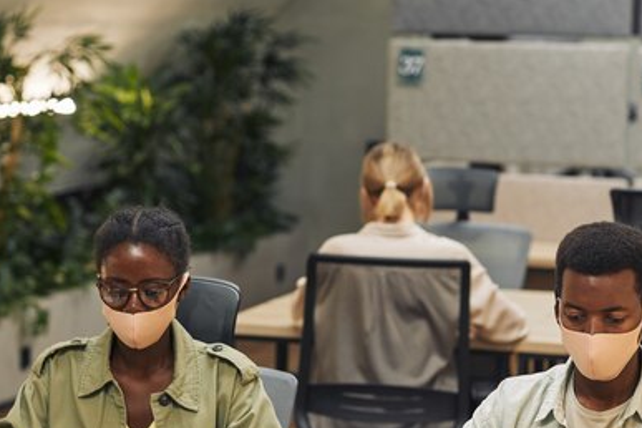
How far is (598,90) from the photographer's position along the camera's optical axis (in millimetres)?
6956

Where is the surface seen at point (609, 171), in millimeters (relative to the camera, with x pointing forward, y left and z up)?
(7089, -1146, 168)

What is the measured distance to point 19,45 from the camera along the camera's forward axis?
6956mm

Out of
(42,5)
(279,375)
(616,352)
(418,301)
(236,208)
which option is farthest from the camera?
(236,208)

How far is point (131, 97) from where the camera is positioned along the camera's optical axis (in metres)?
7.64

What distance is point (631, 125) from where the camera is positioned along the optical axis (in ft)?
22.9

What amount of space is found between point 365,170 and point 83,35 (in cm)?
327

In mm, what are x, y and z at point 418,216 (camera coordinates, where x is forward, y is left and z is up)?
(4322, -238, -6)

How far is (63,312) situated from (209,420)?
4.28m

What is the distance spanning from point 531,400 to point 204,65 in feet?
19.7

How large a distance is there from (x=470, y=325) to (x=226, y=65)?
4.55 meters

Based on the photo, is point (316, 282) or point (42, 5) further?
point (42, 5)

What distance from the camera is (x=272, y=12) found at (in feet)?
31.1

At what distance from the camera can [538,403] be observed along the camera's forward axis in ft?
8.61

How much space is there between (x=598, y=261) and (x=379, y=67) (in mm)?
7152

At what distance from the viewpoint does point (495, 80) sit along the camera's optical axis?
7.04 m

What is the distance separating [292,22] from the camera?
9617 millimetres

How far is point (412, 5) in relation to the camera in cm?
709

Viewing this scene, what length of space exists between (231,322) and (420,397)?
2.88 feet

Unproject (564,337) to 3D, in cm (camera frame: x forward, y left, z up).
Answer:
(254, -35, -18)

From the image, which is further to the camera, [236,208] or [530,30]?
[236,208]

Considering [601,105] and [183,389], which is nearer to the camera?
[183,389]

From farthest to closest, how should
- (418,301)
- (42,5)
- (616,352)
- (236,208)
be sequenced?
1. (236,208)
2. (42,5)
3. (418,301)
4. (616,352)
